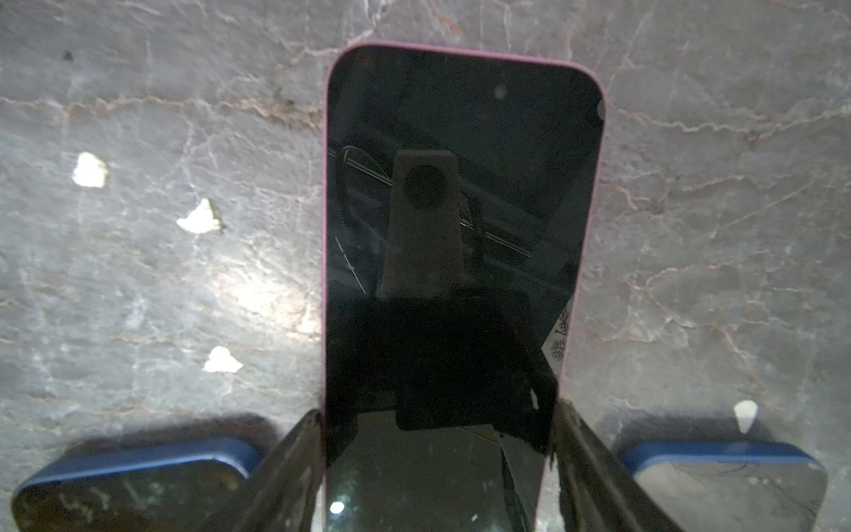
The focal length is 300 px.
Operator: On a slide of this picture viewed from its reverse side, which way from the blue-edged phone near [129, 483] is the dark-screened phone near [460, 206], right or left?
Robot: left
Operator: Could the gripper sweep through the whole right half of the photo and hit the blue-edged phone near [129, 483]?
Robot: no
